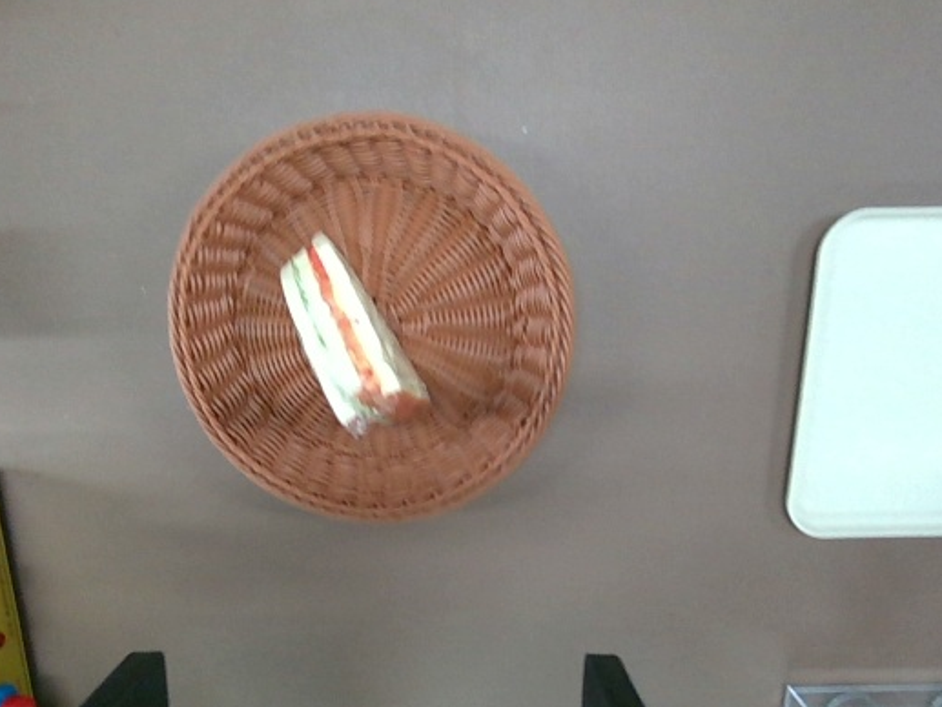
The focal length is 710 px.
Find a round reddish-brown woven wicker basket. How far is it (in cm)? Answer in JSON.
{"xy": [474, 430], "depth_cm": 56.4}
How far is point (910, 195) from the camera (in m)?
0.531
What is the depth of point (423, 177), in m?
0.512
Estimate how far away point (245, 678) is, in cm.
65.3
